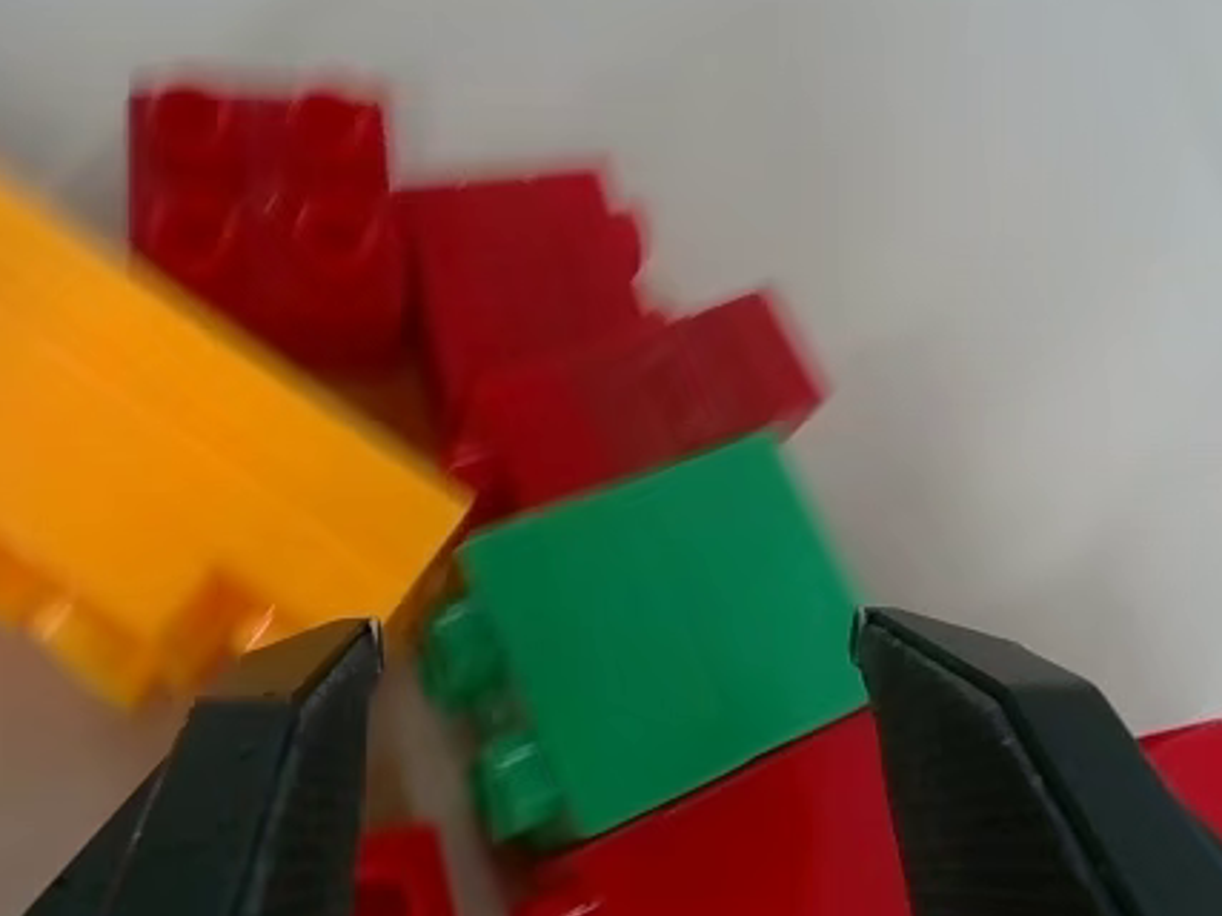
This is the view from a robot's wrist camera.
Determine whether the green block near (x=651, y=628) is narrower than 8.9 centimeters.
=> yes
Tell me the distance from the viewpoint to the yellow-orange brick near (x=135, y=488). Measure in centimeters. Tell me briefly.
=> From the viewpoint of this photo, the yellow-orange brick near (x=135, y=488) is 10.6 centimeters away.
